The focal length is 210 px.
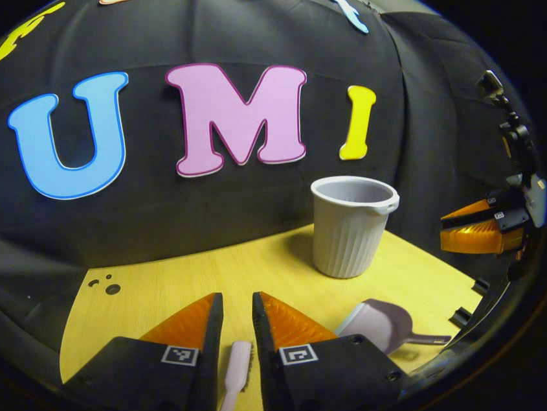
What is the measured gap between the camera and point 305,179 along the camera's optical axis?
596mm

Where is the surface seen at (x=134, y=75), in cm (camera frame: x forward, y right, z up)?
(25.8, -25.4, 29.4)

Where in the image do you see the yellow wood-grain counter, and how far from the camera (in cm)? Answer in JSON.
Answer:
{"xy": [180, 281], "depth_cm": 51.3}

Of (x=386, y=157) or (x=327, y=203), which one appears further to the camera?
(x=386, y=157)

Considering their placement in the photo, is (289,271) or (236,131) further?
(289,271)

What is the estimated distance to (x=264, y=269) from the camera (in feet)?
1.95

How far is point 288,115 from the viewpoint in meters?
0.47

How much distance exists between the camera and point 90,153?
286 millimetres

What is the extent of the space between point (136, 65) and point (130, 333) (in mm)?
677

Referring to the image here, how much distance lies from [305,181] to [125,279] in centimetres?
64.5

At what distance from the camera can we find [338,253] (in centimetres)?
49.5

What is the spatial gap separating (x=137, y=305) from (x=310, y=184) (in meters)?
0.63

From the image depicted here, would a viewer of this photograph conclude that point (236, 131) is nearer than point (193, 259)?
Yes

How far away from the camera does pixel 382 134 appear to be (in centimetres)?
67.8

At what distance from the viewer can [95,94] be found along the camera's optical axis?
0.762ft

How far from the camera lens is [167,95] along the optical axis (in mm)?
316

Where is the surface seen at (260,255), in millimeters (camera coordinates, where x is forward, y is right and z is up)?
(652, -38, -182)

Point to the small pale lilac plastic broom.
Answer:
(234, 373)

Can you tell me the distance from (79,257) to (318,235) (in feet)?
2.21
